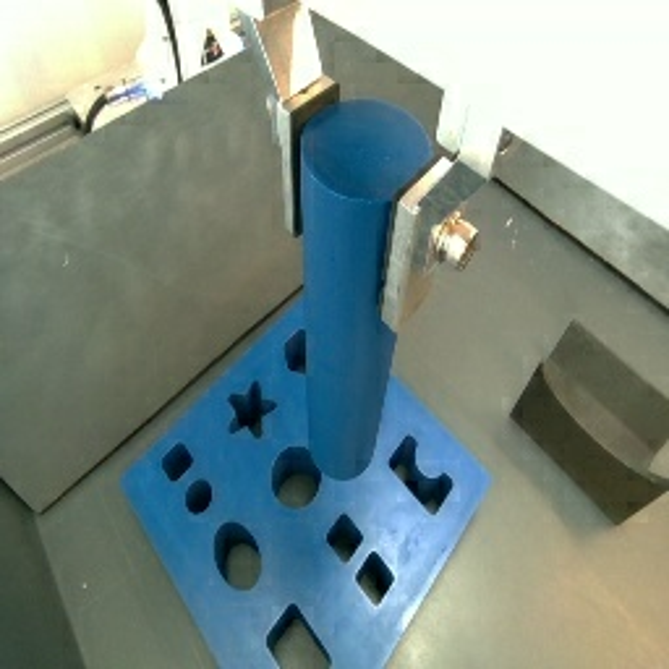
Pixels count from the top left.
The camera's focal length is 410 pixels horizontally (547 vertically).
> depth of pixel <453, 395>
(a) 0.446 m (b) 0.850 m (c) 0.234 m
a
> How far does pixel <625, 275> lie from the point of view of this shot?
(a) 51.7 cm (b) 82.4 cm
a
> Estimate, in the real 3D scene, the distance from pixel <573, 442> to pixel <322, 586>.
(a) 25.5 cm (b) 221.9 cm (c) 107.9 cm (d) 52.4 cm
a
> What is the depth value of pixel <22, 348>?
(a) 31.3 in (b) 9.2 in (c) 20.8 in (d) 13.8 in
d
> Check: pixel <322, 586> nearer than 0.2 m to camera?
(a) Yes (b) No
b
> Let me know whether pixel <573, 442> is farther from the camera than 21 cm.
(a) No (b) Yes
b
